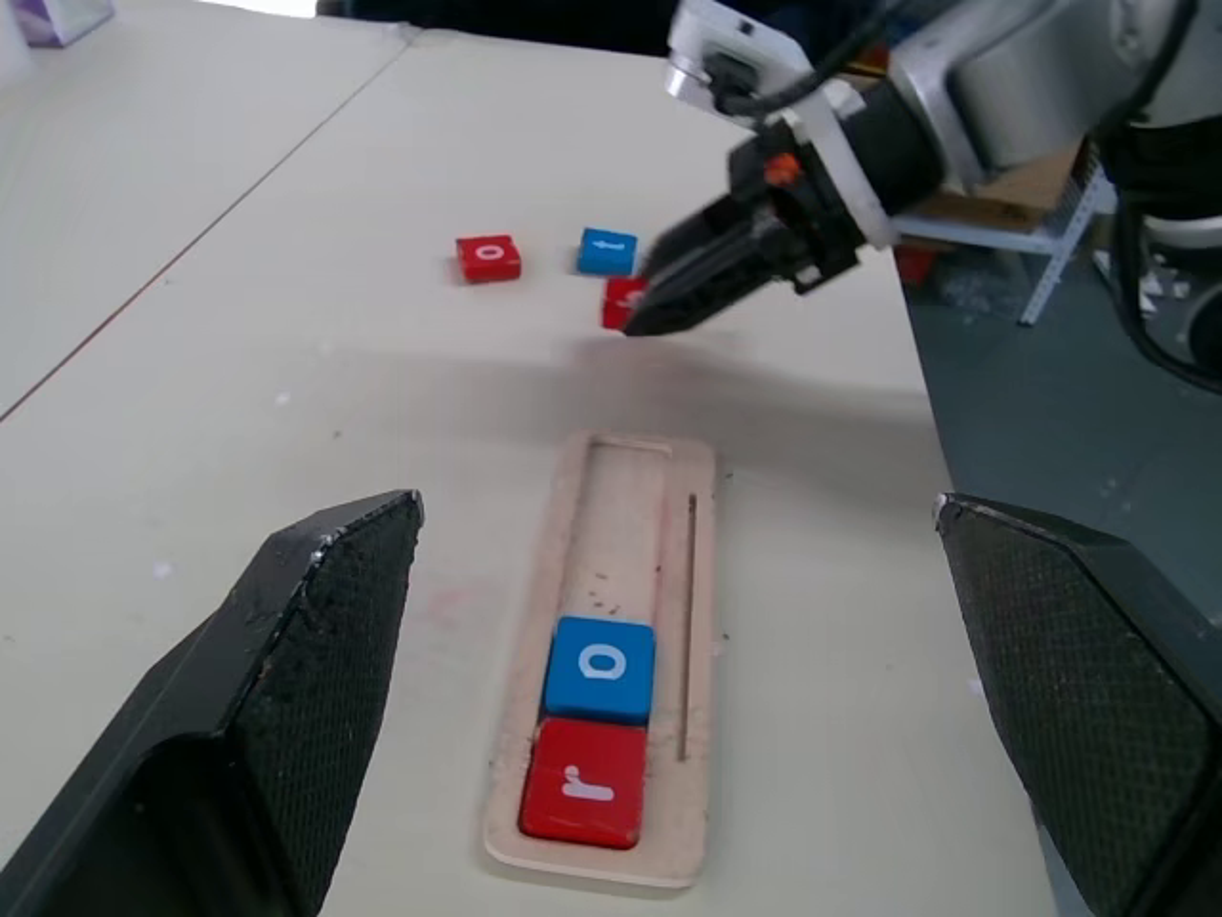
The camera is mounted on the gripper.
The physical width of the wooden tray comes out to six centimetres.
